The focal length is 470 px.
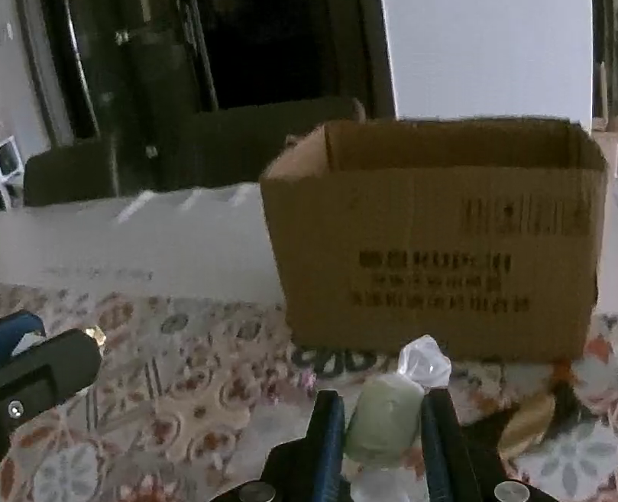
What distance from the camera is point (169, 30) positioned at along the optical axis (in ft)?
5.19

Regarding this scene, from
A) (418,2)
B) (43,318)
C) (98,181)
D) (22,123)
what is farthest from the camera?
(22,123)

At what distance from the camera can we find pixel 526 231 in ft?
0.87

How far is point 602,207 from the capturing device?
24.2 centimetres

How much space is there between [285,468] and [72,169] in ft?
3.38

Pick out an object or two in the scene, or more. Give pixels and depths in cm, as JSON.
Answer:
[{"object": "pale green wrapped sweet", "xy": [385, 423], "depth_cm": 11.7}]

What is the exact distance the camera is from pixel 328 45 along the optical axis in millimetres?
1507

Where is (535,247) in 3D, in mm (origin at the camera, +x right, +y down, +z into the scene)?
(139, -3, 268)

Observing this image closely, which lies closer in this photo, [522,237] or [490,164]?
[522,237]

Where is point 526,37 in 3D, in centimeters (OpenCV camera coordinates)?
(58.2, -60.8, 111.7)

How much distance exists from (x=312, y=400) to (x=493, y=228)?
0.596 ft

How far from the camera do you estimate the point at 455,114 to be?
130.9 cm

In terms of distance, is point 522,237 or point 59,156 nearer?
point 522,237

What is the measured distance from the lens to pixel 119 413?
36.8cm

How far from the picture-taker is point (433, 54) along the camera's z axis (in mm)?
1235

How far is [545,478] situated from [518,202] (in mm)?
172

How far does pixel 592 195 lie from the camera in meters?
0.24

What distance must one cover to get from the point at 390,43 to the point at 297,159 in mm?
1052
